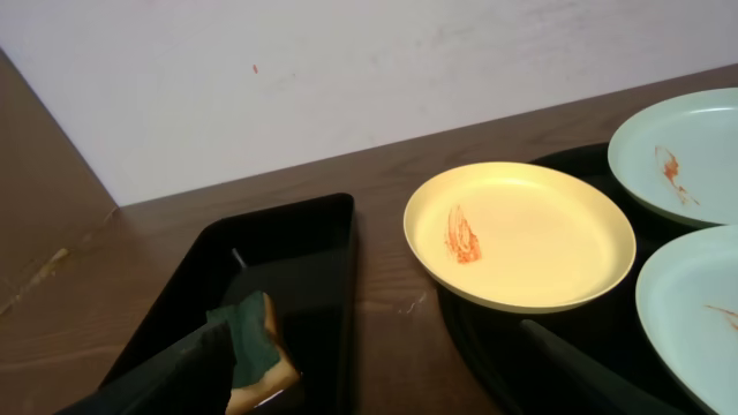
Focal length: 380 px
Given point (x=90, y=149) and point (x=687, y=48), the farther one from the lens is point (x=90, y=149).
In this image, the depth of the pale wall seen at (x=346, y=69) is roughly 22.1 inches.
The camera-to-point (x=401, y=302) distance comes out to 12.9 inches.
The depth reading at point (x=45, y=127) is 23.7 inches.
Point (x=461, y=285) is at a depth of 11.8 inches.
